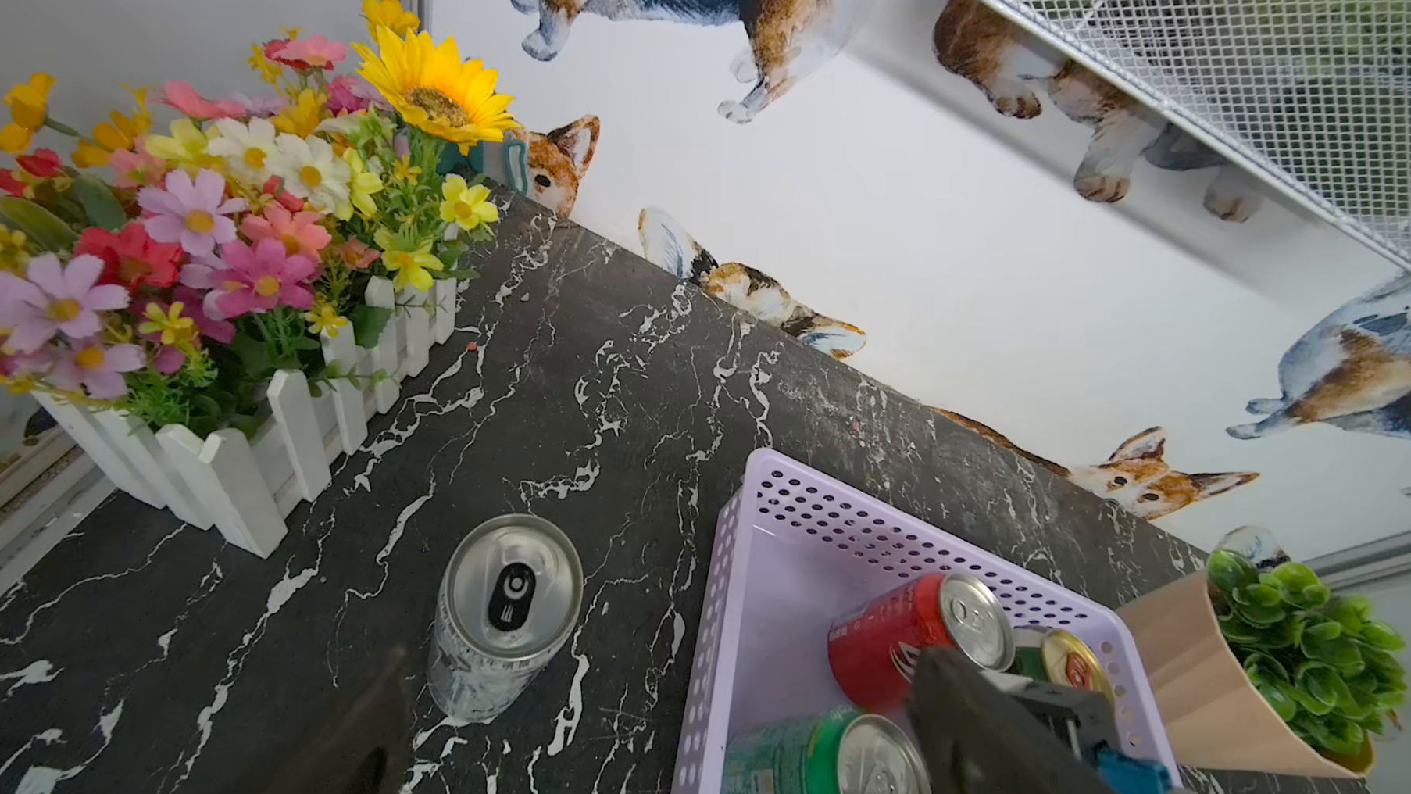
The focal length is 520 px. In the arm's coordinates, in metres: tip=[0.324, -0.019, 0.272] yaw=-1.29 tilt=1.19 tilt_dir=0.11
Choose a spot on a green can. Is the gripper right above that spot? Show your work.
Green can: pixel (779, 765)
Going straight down, the gripper lands at: (489, 784)
Gap right in the image: about 0.136 m
Gap up in the image: about 0.006 m
Image right, in the arm's axes = (cos(yaw), sin(yaw)) = (cos(-1.29), sin(-1.29)) = (0.277, -0.961)
Image up, in the arm's axes = (-sin(yaw), cos(yaw)) = (0.961, 0.277)
Move = gap right * image right + gap up * image up = 0.136 * (0.277, -0.961) + 0.006 * (0.961, 0.277) = (0.043, -0.129) m
Target = tip + move = (0.324, -0.019) + (0.043, -0.129) = (0.367, -0.148) m
Distance to move = sqrt(0.043^2 + (-0.129)^2) = 0.136 m
Lined up (within 0.02 m)? 0.136 >= 0.02, so no
